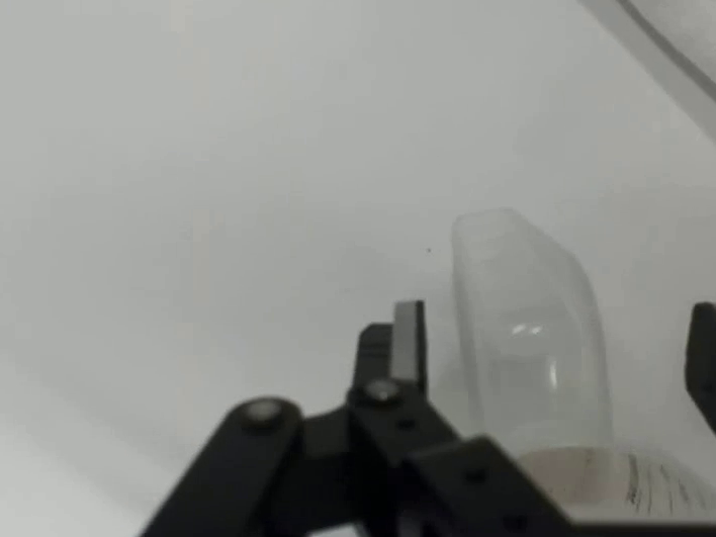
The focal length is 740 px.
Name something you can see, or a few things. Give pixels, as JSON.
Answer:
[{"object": "clear handle", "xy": [531, 358]}]

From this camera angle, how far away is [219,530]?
94mm

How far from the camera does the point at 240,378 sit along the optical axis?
236 mm

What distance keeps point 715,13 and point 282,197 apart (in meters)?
0.135

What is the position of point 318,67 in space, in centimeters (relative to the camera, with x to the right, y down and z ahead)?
(-1.1, -5.9, 21.9)

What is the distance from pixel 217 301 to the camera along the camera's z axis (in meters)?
0.233

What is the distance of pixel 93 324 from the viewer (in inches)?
9.32

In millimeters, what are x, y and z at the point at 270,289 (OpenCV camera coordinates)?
(-26, 7, 231)

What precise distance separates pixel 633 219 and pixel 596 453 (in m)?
0.071

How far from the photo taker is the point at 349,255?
0.745 feet

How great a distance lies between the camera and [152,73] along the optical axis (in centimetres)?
22.3

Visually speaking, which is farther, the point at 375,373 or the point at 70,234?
the point at 70,234

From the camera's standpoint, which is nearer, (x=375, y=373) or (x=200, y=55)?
(x=375, y=373)

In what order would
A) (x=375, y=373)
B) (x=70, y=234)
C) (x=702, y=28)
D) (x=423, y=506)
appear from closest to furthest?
(x=423, y=506)
(x=375, y=373)
(x=702, y=28)
(x=70, y=234)

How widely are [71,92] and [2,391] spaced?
96 mm

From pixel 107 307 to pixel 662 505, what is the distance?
0.177 m

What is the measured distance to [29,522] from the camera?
0.819ft

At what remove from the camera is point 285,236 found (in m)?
0.228
